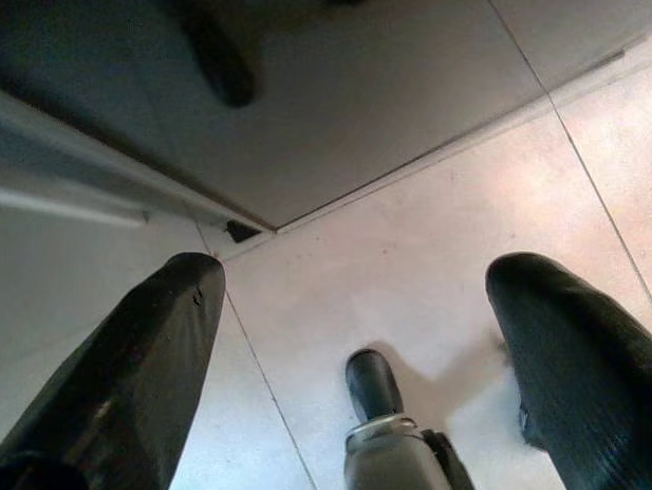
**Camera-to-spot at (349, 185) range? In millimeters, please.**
The camera sees the spot at (349, 185) at a depth of 593 millimeters.

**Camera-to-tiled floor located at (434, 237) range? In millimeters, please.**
The camera sees the tiled floor located at (434, 237) at a depth of 639 millimeters.

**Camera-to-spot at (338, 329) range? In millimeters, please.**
The camera sees the spot at (338, 329) at a depth of 632 millimeters.

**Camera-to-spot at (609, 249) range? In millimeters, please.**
The camera sees the spot at (609, 249) at a depth of 628 millimeters.

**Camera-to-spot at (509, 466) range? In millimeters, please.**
The camera sees the spot at (509, 466) at a depth of 603 millimeters.

